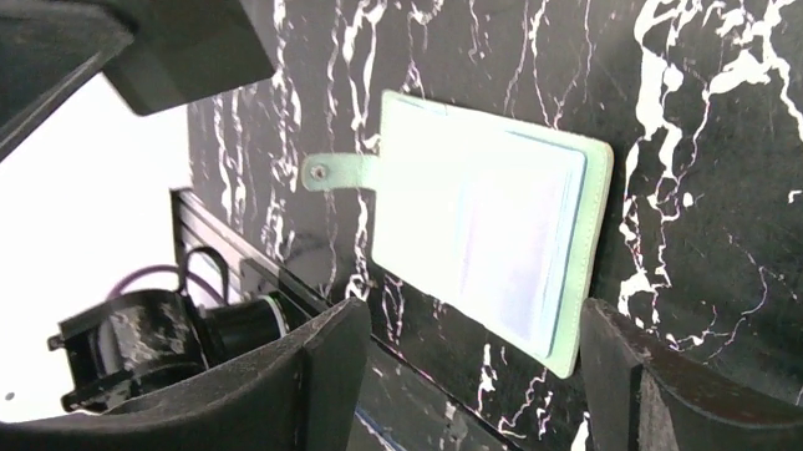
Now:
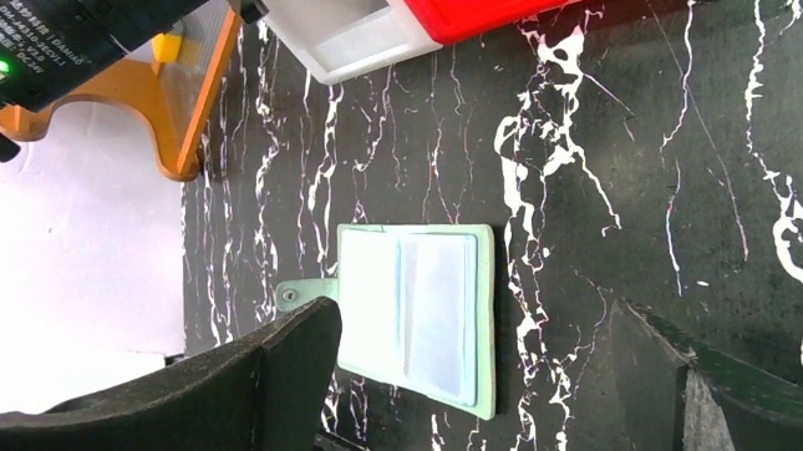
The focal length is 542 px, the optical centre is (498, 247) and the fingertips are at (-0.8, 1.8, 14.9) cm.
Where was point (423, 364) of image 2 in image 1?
[486, 292]
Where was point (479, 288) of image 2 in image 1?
[579, 223]
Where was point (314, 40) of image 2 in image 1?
out of view
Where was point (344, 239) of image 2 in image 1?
[389, 111]
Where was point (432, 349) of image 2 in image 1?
[499, 278]
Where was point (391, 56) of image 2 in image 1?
out of view
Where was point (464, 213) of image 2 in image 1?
[569, 116]
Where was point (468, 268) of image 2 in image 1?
[567, 194]
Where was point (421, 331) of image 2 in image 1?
[486, 253]
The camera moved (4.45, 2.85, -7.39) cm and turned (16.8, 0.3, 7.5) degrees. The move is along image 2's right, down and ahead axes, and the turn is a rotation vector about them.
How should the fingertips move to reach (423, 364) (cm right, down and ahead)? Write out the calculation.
Same point in image 1: (486, 292)
Lens distortion: small
Corrected for the turn = (486, 292) rotated by (-16.8, -0.3, -7.5) degrees = (500, 462)
Parallax in y = 462 - 364 = 98 px
Pixels from centre = 462 - 247 = 215 px
Depth = (focal length * move down - pixels from centre * move ahead) / parallax = (542 * 2.85 - 215 * (-7.39)) / 98 = (1544.7 - (-1588.85)) / 98 = 3133.55 / 98 = 32.0 cm
Right of the camera = (x - centre x) * depth / focal length = (423 - 498) * 32.0 / 542 = -4.4 cm
Down from the camera = (y - centre y) * depth / focal length = (364 - 247) * 32.0 / 542 = 6.9 cm
From the fingertips = (right, down, depth) - fingertips = (-4.4, 6.9, 32.0) - (-0.8, 1.8, 14.9) = (-3.6, 5.1, 17.1) cm
Is that point where the fingertips would close? no
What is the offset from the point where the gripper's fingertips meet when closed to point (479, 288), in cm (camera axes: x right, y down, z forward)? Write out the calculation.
Same point in image 1: (579, 223)
Lens distortion: small
Corrected for the turn = (579, 223) rotated by (-16.8, -0.3, -7.5) degrees = (585, 374)
Parallax in x = 585 - 479 = 106 px
Pixels from centre = 585 - 498 = 87 px
Depth = (focal length * move right - pixels from centre * move ahead) / parallax = (542 * 4.45 - 87 * (-7.39)) / 106 = (2411.9 - (-642.93)) / 106 = 3054.83 / 106 = 28.8 cm
Right of the camera = (x - centre x) * depth / focal length = (479 - 498) * 28.8 / 542 = -1.0 cm
Down from the camera = (y - centre y) * depth / focal length = (288 - 247) * 28.8 / 542 = 2.2 cm
From the fingertips = (right, down, depth) - fingertips = (-1.0, 2.2, 28.8) - (-0.8, 1.8, 14.9) = (-0.2, 0.4, 13.9) cm
Is that point where the fingertips would close? no
